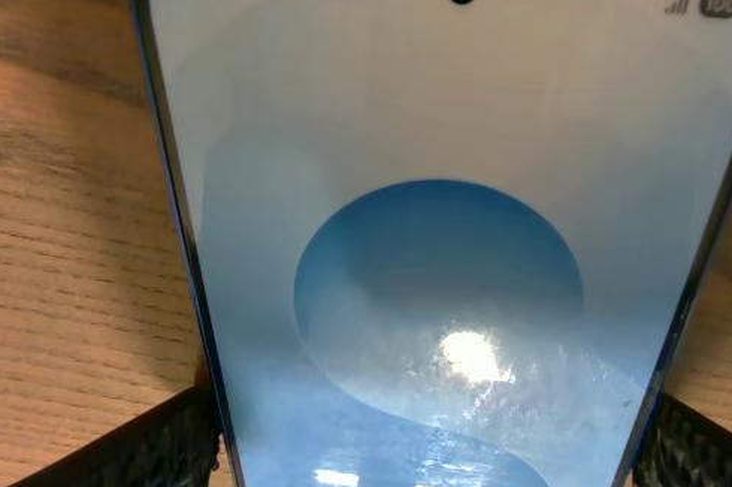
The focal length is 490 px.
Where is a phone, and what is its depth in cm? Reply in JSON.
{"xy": [457, 141], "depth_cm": 6.2}
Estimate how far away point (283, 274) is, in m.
0.073
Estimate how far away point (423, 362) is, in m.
0.079
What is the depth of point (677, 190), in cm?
6.5
